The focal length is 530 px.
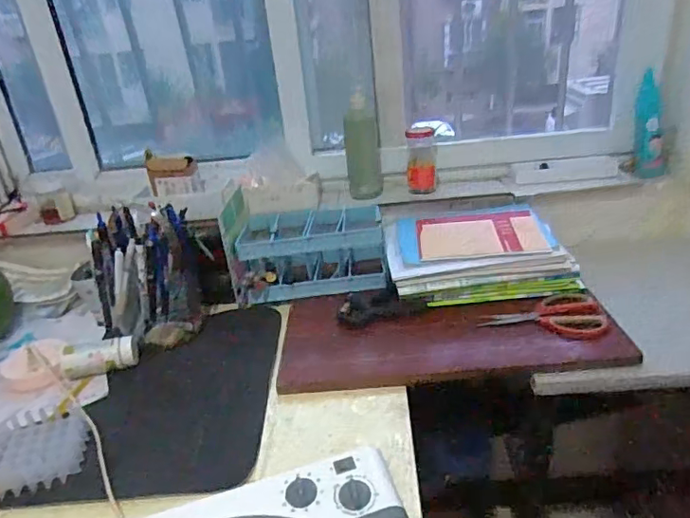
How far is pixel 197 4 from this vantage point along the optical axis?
123.6 centimetres

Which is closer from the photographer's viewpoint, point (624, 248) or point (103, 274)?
point (103, 274)

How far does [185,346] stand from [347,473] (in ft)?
1.464

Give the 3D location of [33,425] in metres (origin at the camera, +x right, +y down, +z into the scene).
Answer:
(-0.420, 0.224, 0.712)

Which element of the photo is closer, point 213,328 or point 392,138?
point 213,328

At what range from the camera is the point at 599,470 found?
1.091 meters

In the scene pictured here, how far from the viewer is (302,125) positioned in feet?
3.702

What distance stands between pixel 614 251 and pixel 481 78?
55.1 centimetres

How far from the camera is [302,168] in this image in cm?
115.0

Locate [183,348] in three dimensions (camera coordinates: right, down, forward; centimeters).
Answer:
(-27.4, 15.2, 89.4)

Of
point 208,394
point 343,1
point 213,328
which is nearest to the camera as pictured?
point 208,394

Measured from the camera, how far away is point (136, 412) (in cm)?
76.4

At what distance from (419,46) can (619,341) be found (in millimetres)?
922

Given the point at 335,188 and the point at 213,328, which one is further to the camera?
the point at 335,188

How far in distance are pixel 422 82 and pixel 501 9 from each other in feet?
0.830

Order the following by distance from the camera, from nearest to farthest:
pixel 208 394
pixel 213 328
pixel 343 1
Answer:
pixel 208 394 < pixel 213 328 < pixel 343 1

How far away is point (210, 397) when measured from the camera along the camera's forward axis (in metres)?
0.795

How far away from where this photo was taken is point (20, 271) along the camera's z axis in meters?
1.094

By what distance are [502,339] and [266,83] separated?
85.8 centimetres

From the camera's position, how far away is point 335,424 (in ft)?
2.263

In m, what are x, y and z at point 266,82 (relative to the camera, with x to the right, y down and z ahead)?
(-0.192, -0.434, 1.298)

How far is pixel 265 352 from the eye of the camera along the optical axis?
2.830ft

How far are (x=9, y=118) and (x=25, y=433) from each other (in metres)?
0.837
